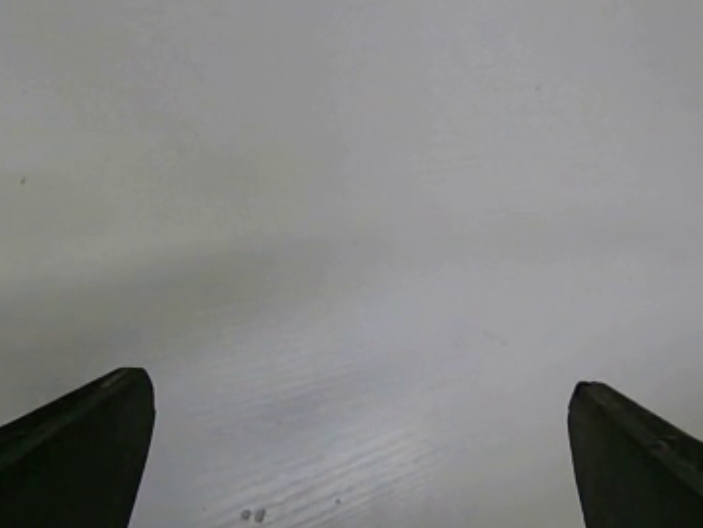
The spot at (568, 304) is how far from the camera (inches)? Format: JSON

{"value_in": 13.1}

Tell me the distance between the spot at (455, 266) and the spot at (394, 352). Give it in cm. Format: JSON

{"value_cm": 4.4}

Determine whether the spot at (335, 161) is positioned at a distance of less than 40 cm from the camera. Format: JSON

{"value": true}

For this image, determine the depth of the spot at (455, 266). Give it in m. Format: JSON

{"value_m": 0.300}

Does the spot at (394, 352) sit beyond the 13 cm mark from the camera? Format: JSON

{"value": true}

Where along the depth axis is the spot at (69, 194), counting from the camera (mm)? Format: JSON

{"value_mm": 227}

